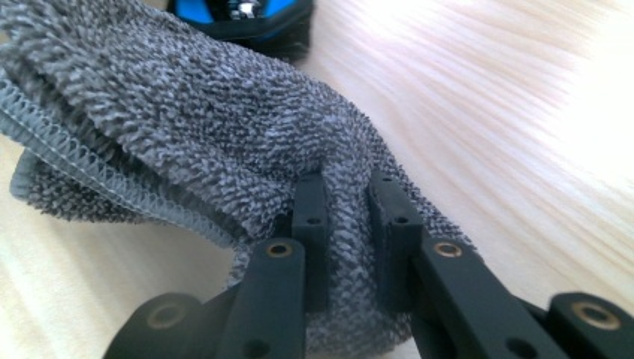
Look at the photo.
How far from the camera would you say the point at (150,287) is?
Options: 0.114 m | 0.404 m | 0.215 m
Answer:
0.114 m
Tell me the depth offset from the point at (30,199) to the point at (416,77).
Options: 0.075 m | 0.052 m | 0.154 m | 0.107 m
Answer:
0.075 m
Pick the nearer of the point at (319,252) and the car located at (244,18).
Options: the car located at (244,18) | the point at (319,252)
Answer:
the point at (319,252)
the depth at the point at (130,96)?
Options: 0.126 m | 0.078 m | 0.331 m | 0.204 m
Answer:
0.078 m
